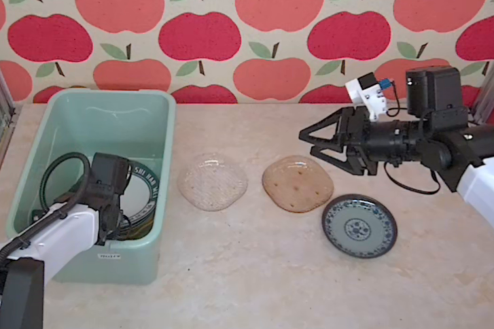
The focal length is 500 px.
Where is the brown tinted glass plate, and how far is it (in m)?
(300, 184), 1.094 m
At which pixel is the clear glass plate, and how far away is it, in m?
(212, 183), 1.096 m
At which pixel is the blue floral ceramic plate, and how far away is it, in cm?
(359, 225), 102.2 cm
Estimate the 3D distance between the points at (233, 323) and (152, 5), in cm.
66.4
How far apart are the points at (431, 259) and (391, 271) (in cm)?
9.2
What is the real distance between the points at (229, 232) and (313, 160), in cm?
26.1
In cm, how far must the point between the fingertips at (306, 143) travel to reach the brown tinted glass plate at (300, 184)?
33.7
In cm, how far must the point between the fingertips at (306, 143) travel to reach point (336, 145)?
8.4
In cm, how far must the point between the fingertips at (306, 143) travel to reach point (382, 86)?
14.0
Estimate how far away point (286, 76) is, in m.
1.208
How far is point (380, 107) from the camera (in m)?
0.738
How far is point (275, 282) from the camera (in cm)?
94.6
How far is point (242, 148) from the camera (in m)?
1.162
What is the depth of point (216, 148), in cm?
116.1
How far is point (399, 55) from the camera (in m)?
1.167
